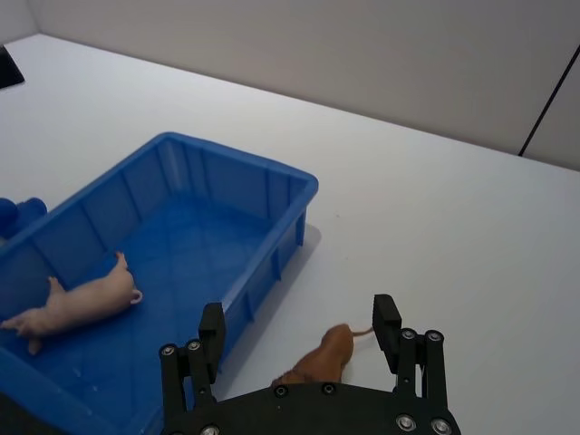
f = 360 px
Q: The spot at x=526, y=243 is how far from the brown doll at x=328, y=356 in m? No need to be exact. Just the number.
A: 0.26
Q: I wonder if the spot at x=526, y=243 is further away from the camera than the brown doll at x=328, y=356. Write 1 for yes and 0 for no.
A: 1
Q: Judge whether the spot at x=353, y=195 lies more than 0.95 meters away from the camera. Write 1 for yes and 0 for no.
A: 0
Q: Is it the spot at x=418, y=177 or the spot at x=384, y=82 that's farther from the camera?
A: spot at x=384, y=82
Q: How far apart are the spot at x=549, y=271 and the spot at x=384, y=82 in real space, point to point in m? No need to be exact. Just the number.
A: 0.32
Q: Is it the spot at x=549, y=271 or the spot at x=427, y=101 that's farther from the camera?
A: spot at x=427, y=101
Q: camera to the spot at x=537, y=138 distance pls
Answer in m. No need to be exact. Just the number.
A: 0.45
